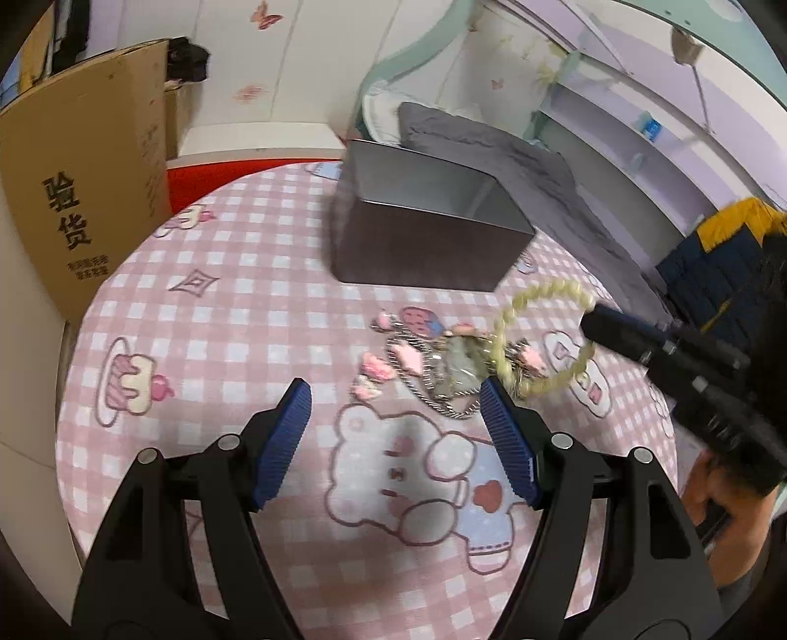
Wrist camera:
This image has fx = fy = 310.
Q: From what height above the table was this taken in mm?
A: ~152 millimetres
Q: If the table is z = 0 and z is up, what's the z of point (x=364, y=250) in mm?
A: ~30 millimetres
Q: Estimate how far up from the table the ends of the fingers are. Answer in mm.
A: ~36 millimetres
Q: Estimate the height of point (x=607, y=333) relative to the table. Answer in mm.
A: ~89 millimetres
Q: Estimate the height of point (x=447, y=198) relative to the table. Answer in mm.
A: ~31 millimetres
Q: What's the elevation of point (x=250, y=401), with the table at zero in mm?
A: ~0 millimetres
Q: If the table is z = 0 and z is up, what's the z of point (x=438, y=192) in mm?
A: ~35 millimetres
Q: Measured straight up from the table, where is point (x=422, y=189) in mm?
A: ~35 millimetres
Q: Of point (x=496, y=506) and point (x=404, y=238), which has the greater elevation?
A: point (x=404, y=238)
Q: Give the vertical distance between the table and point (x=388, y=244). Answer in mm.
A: ~38 millimetres
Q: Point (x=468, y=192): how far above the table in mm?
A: ~44 millimetres
